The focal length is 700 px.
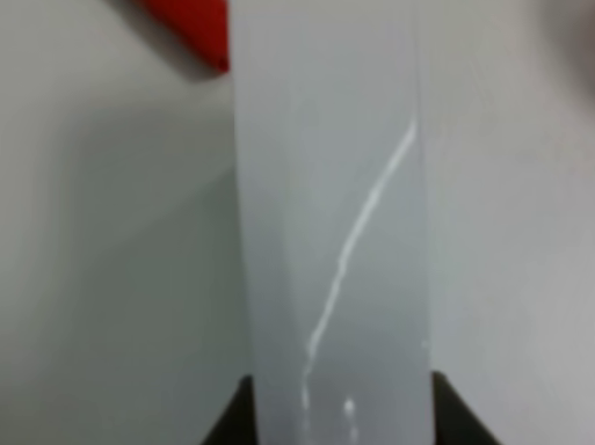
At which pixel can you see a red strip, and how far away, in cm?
[169, 12], 17.7 cm

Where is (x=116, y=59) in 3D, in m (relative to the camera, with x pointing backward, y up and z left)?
(-0.180, 0.041, 0.045)

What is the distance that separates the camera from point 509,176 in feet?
0.58

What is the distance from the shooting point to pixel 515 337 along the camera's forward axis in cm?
16.8

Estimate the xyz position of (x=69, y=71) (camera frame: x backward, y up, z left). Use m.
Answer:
(-0.178, 0.037, 0.057)

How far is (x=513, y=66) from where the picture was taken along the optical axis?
0.609 feet

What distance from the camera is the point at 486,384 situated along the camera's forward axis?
16.5 cm

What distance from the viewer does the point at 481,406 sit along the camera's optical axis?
163 millimetres

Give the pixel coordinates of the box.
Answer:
(331,221)

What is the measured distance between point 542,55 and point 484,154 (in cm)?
3.3

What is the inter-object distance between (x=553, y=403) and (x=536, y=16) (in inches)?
3.95

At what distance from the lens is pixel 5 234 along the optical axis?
16.7 centimetres

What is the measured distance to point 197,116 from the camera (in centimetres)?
17.7

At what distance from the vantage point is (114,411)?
15.8 cm

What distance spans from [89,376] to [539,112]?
0.13m

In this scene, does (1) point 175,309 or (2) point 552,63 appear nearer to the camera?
(1) point 175,309

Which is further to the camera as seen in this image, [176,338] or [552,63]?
[552,63]

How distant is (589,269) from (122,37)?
5.11 inches
